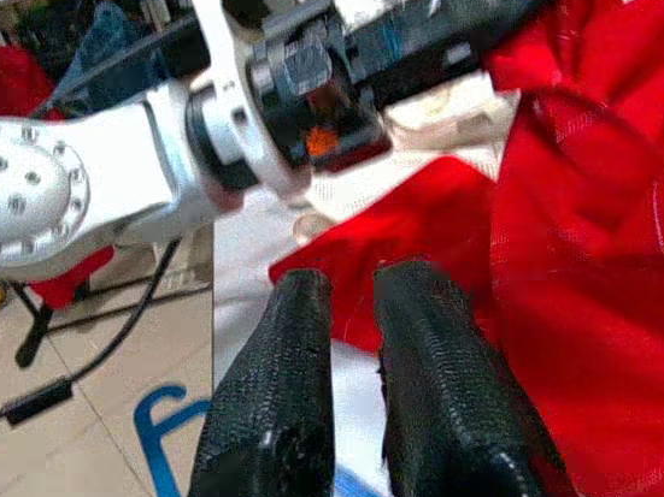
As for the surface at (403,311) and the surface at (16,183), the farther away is the surface at (16,183).
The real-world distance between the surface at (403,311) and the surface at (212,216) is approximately 0.13 m.
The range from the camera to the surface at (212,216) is 0.19 m.
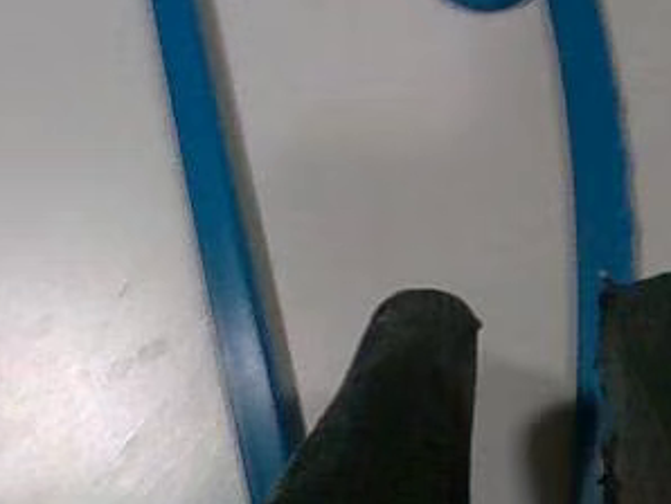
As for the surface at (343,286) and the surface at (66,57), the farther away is the surface at (66,57).
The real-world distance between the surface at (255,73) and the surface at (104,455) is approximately 0.06 m.
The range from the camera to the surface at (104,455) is 0.13 m.
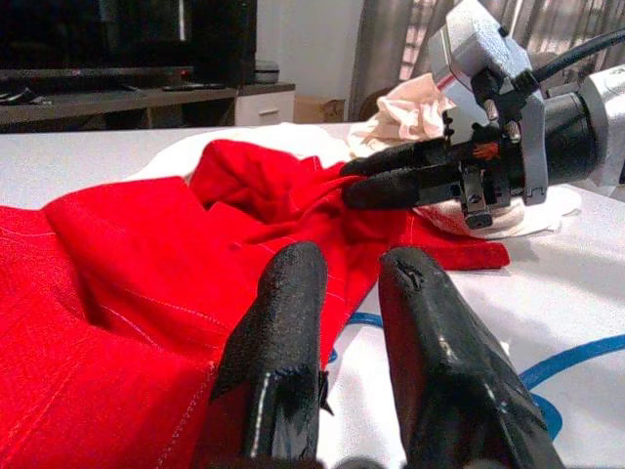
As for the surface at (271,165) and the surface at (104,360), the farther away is the surface at (271,165).
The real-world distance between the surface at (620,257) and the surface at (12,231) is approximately 0.43 m.
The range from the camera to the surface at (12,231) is 0.14 m.
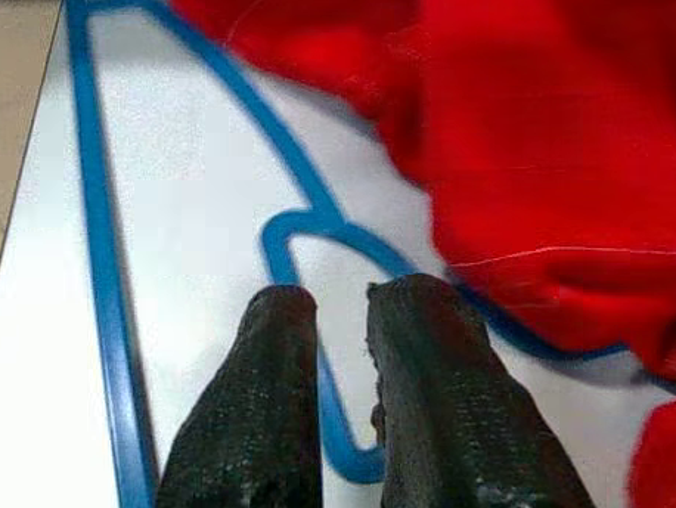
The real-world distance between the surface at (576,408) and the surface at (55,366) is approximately 0.13 m.
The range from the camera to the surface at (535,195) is 0.14 m.
